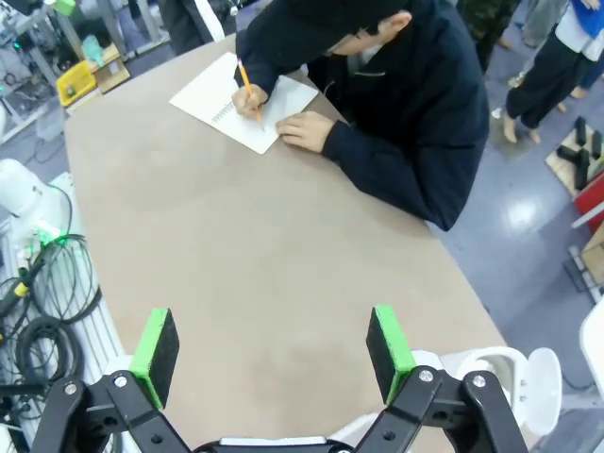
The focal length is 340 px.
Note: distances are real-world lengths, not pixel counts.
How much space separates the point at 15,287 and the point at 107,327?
28.6cm

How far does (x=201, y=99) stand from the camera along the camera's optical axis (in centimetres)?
72.7

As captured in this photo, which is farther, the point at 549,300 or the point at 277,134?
the point at 549,300

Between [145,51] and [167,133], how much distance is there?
1883 millimetres

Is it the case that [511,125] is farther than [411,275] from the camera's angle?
Yes

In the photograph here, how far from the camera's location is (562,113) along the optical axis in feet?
6.31

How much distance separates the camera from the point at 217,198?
0.63 metres

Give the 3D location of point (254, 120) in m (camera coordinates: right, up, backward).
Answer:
(-0.103, 0.244, -0.699)

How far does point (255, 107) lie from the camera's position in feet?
2.08

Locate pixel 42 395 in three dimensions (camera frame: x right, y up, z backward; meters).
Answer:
(-0.587, -0.363, -0.552)

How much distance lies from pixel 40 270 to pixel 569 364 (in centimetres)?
223.1

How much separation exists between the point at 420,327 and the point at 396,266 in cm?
11.5

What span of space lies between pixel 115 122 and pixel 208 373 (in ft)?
2.01

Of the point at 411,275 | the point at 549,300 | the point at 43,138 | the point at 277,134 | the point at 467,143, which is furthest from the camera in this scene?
the point at 43,138

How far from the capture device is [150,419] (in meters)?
0.07

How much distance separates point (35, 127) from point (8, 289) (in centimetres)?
184.7

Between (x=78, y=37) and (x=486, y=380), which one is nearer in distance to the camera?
(x=486, y=380)

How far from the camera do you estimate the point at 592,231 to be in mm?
1545

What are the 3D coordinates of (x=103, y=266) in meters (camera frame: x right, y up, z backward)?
(-0.385, -0.061, -0.586)

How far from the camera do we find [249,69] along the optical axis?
2.231ft

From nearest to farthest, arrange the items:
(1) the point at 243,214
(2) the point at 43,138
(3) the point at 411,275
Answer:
1. (3) the point at 411,275
2. (1) the point at 243,214
3. (2) the point at 43,138

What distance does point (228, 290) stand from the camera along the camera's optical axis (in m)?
0.57

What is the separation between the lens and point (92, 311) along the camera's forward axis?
0.69 metres
